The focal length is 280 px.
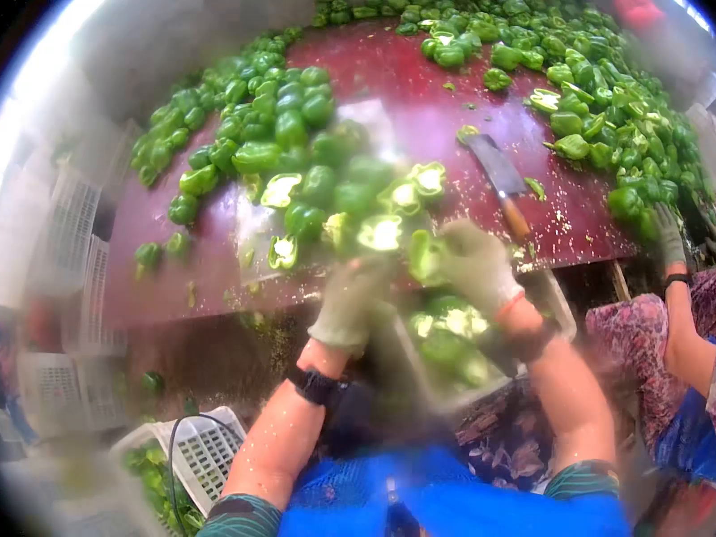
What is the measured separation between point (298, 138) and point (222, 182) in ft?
0.75

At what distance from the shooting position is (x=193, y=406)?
784 millimetres

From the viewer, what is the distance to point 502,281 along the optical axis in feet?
0.87

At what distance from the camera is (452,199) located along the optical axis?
0.50 m

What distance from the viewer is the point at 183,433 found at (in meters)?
0.42

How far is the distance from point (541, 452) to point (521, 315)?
215 mm

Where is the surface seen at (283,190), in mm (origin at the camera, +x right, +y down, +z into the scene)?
(-153, -161, 535)

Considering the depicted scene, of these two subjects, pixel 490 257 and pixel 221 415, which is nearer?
pixel 490 257

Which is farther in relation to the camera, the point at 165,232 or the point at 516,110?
the point at 165,232

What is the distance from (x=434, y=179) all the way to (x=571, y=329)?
1.374 feet

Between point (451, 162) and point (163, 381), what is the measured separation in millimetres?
1177

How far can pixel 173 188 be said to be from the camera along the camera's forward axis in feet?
2.29

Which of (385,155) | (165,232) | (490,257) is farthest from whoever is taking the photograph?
(165,232)

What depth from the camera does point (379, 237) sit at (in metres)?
0.48

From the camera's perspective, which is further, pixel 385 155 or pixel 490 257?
pixel 385 155

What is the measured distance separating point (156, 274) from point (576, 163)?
1.09 metres

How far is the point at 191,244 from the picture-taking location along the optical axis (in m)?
0.60

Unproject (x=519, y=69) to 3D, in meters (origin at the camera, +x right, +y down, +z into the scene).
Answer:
(0.492, -0.650, 0.589)

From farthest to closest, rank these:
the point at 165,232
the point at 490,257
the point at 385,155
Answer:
the point at 165,232, the point at 385,155, the point at 490,257

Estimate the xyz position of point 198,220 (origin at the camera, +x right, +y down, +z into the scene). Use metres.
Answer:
(-0.416, -0.130, 0.627)

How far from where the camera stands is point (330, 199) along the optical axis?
51.8cm

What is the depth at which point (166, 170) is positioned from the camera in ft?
2.29

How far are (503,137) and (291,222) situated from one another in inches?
20.35
